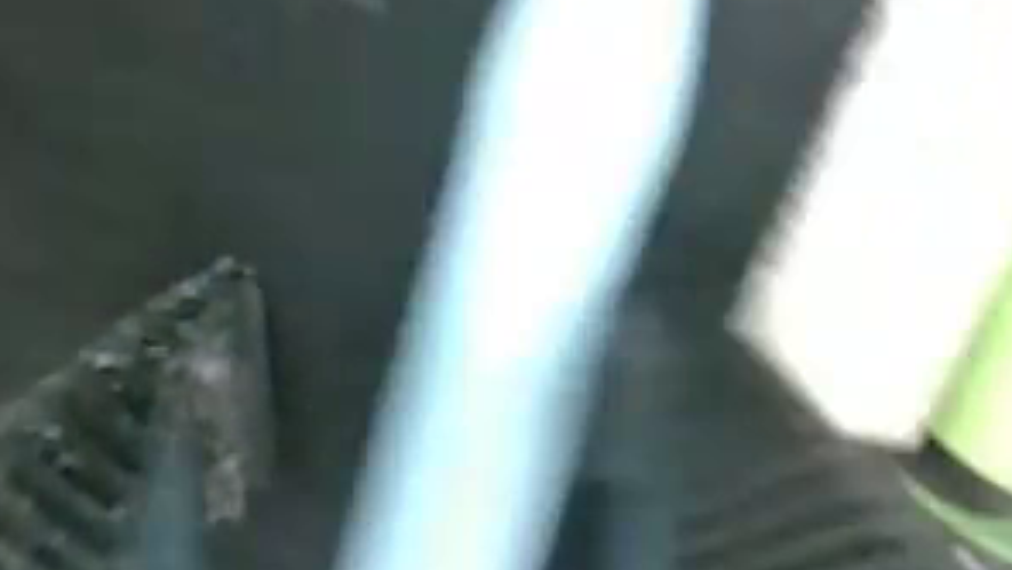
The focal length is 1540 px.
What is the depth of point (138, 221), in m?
0.13
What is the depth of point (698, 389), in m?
0.12
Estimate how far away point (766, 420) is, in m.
0.11
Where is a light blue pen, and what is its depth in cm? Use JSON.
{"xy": [584, 70], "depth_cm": 12.4}
